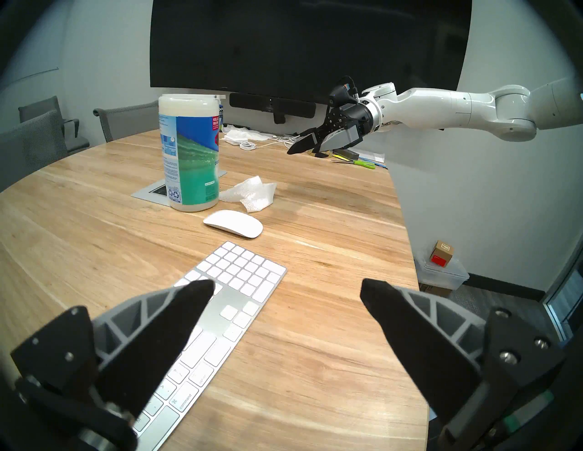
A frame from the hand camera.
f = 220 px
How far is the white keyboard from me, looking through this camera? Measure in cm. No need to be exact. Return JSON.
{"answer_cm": 31}
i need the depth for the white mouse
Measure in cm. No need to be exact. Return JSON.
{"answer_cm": 40}
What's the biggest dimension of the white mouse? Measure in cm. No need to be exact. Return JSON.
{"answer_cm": 11}
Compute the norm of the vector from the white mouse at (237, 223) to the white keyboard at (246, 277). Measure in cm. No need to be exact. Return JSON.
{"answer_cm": 13}
